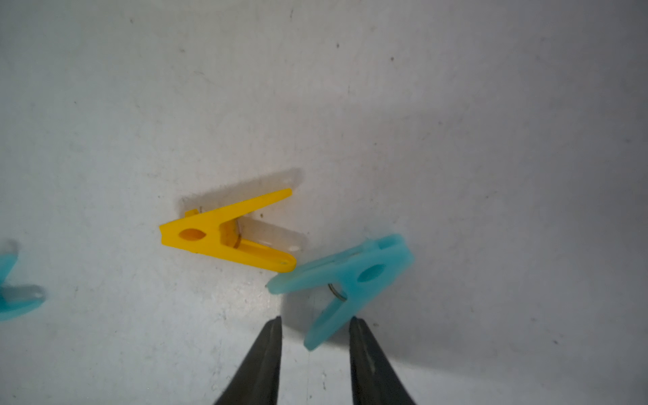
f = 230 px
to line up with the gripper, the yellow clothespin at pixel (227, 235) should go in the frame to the right.
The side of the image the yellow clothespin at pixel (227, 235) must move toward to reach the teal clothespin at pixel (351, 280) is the right.
